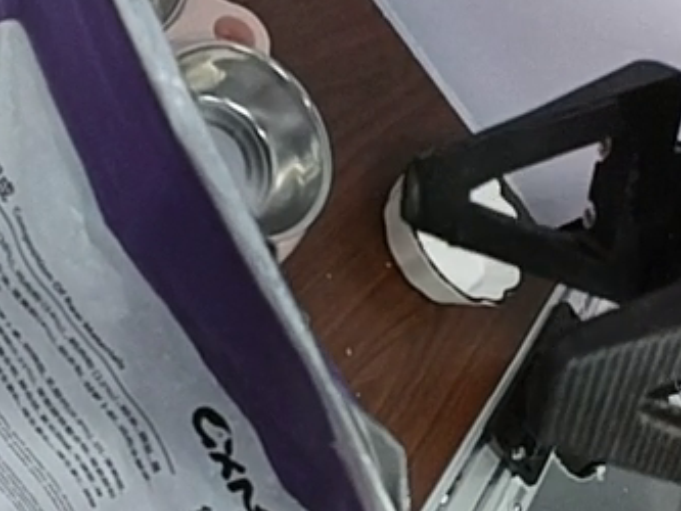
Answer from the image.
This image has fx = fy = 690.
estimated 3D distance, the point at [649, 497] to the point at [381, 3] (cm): 61.7
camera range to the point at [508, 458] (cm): 54.6
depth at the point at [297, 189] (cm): 46.4
